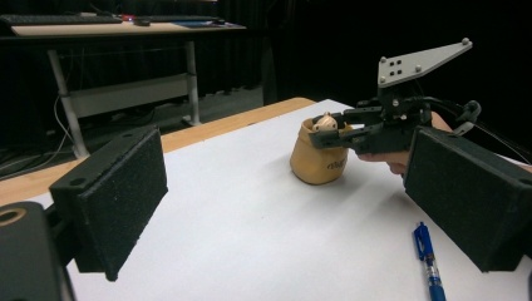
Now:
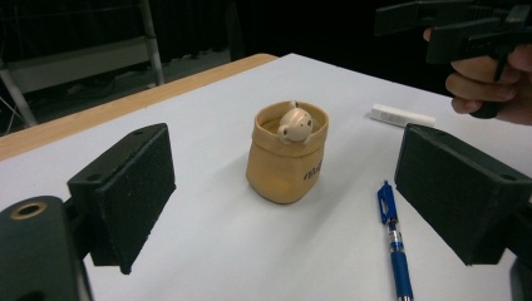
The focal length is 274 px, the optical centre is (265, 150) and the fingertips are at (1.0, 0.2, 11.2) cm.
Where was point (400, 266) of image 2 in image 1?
[439, 299]
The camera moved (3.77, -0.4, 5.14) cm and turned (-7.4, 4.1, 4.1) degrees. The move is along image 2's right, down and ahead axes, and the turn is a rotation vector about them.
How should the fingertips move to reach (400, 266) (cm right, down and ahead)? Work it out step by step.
In image 1: (439, 299)
Lens distortion: small
Without the rotation = (439, 299) rotated by (7.4, -4.1, -4.1) degrees = (412, 240)
Parallax in y = 240 - 266 = -26 px
Pixels from centre = 240 - 150 = 90 px
Depth = (focal length * move down - pixels from centre * move ahead) / parallax = (274 * (-0.4) - 90 * 5.14) / (-26) = (-109.6 - 462.6) / (-26) = -572.2 / (-26) = 22.0 cm
Right of the camera ~ 11.0 cm
Down from the camera ~ 9.4 cm
From the fingertips = (right, down, depth) - fingertips = (11.0, 9.4, 22.0) - (1.0, 0.2, 11.2) = (10.0, 9.2, 10.8) cm
Would closing now pinch that exact spot? no
